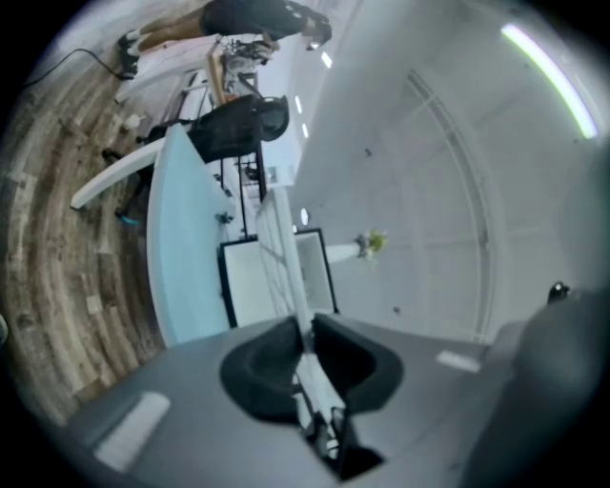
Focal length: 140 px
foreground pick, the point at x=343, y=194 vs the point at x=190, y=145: the point at x=190, y=145
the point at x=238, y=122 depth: 0.51 m
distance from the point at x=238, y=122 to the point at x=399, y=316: 3.65 m
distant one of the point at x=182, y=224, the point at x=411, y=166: the point at x=411, y=166
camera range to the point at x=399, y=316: 2.49 m
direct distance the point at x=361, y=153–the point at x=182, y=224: 3.20 m
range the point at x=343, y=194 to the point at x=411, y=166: 1.73 m
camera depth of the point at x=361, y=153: 2.54 m
